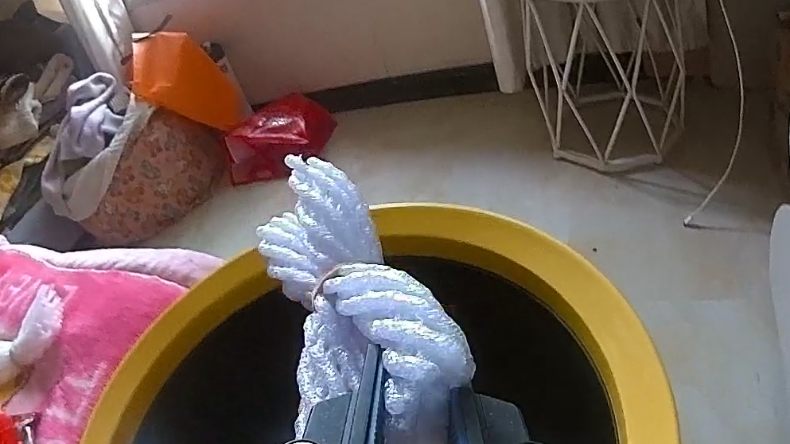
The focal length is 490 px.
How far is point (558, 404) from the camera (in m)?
0.211
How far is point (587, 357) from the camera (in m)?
0.182
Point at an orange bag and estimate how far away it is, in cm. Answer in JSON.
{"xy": [173, 72], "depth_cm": 132.0}
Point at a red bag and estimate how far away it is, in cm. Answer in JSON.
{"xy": [292, 122], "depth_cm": 147.1}
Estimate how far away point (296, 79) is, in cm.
158.3
